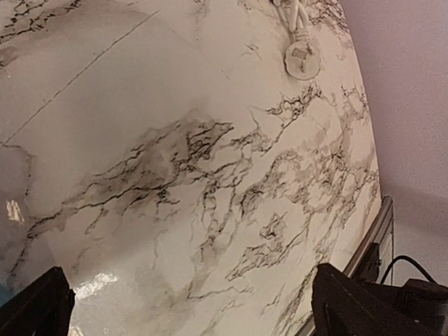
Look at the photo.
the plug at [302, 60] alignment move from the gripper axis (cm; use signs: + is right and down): (9.2, -5.1)
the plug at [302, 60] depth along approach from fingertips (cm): 16.3
